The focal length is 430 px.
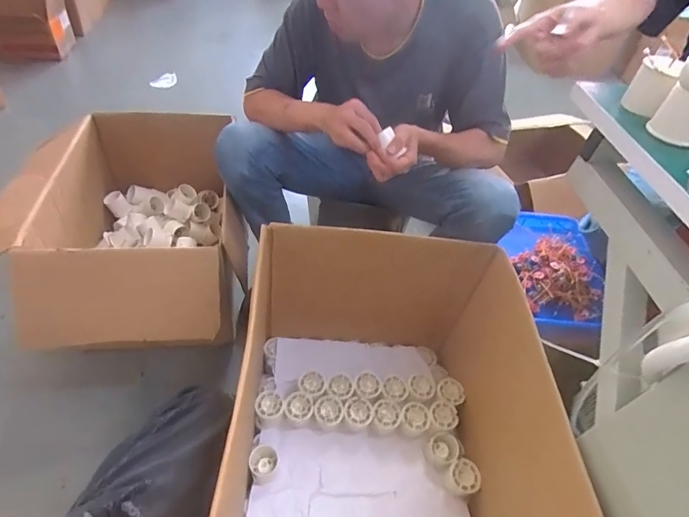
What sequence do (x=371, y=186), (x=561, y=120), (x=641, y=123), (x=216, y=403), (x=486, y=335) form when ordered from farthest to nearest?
1. (x=561, y=120)
2. (x=371, y=186)
3. (x=486, y=335)
4. (x=216, y=403)
5. (x=641, y=123)

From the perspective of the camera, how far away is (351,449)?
0.806m

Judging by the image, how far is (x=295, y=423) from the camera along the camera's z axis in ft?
2.675

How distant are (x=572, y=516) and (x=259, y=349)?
0.620m

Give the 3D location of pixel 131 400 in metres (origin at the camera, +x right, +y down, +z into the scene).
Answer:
(-0.574, 0.382, 1.118)

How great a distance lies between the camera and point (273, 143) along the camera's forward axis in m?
0.836

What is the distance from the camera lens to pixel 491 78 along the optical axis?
0.849 meters

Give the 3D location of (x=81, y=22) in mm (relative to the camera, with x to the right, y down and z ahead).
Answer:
(-1421, -1269, 2222)

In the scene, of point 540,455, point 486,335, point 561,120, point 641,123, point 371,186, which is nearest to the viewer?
point 641,123

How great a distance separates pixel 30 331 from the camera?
75.7 cm

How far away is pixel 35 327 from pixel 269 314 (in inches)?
17.08

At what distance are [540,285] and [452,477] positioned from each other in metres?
0.433

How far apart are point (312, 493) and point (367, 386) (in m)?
0.215

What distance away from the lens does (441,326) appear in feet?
3.001

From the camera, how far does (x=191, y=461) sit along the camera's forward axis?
0.583m

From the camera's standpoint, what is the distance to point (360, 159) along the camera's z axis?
1047 millimetres

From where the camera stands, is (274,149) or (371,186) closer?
(274,149)

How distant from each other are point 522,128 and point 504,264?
1.034m

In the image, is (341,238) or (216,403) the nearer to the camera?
(216,403)

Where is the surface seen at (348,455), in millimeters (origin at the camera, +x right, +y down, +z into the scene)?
(6, 369, 800)

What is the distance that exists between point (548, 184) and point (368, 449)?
0.897 m

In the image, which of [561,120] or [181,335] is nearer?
[181,335]

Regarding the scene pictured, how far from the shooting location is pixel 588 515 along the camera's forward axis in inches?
27.40
